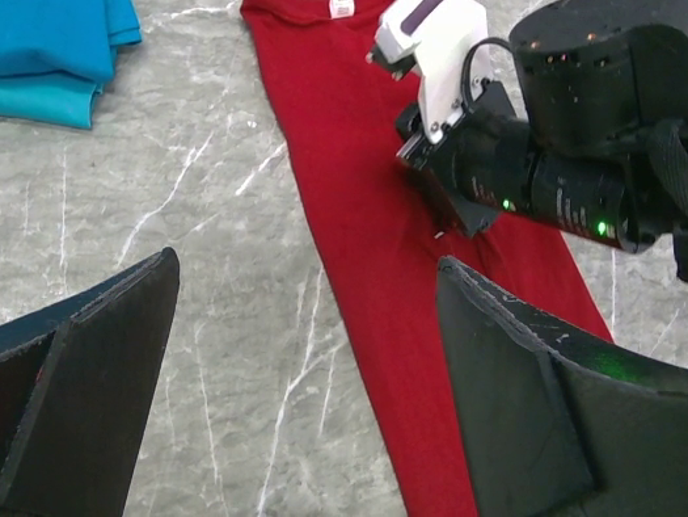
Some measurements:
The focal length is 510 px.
Measured along the approach axis, the fingertips are short of the red cloth at (337, 104) by 28cm.
The red cloth at (337, 104) is positioned to the gripper's right.
